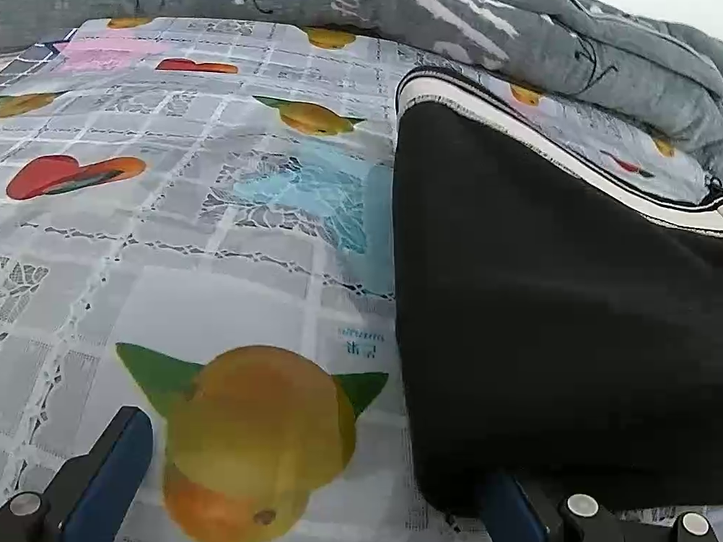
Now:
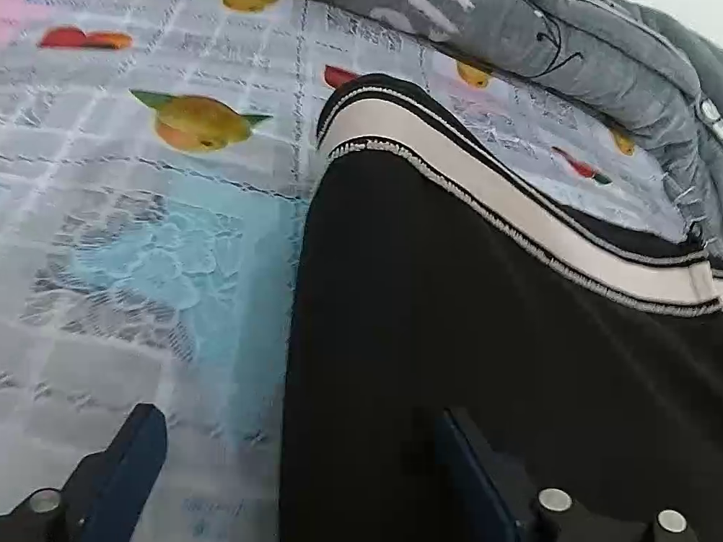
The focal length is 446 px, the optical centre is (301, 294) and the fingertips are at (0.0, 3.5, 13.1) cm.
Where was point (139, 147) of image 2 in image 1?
[270, 129]
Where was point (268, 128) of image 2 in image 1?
[366, 126]
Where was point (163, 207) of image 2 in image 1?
[298, 163]
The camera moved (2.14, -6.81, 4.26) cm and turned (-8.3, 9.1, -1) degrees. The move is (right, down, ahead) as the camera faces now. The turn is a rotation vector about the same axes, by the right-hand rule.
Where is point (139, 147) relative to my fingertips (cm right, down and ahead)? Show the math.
In image 1: (270, 129)
Lens distortion: significant, but it mostly cancels in the depth
With the camera's turn undone = (270, 129) rotated by (8.3, -9.1, 1) degrees = (196, 44)
Shift in y = 44 - 147 = -103 px
Pixels from centre = 44 - 294 = -250 px
Depth = (focal length * move down - pixels from centre * move ahead) / shift = (446 * (-6.81) - (-250) * 4.26) / (-103) = (-3037.26 - (-1065)) / (-103) = -1972.26 / (-103) = 19.1 cm
Right of the camera ≈ -7.6 cm
Down from the camera ≈ -6.9 cm
Offset = (right, down, depth) - fingertips = (-7.6, -6.9, 19.1) - (0.0, 3.5, 13.1) = (-7.6, -10.4, 6.0) cm
Between the fingers? no
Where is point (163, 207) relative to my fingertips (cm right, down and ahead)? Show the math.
In image 1: (298, 163)
Lens distortion: small
With the camera's turn undone = (298, 163) rotated by (8.3, -9.1, 1) degrees = (227, 86)
Shift in y = 86 - 207 = -121 px
Pixels from centre = 86 - 294 = -208 px
Depth = (focal length * move down - pixels from centre * move ahead) / shift = (446 * (-6.81) - (-208) * 4.26) / (-121) = (-3037.26 - (-886.08)) / (-121) = -2151.18 / (-121) = 17.8 cm
Right of the camera ≈ -5.8 cm
Down from the camera ≈ -3.6 cm
Offset = (right, down, depth) - fingertips = (-5.8, -3.6, 17.8) - (0.0, 3.5, 13.1) = (-5.8, -7.1, 4.7) cm
Between the fingers? no
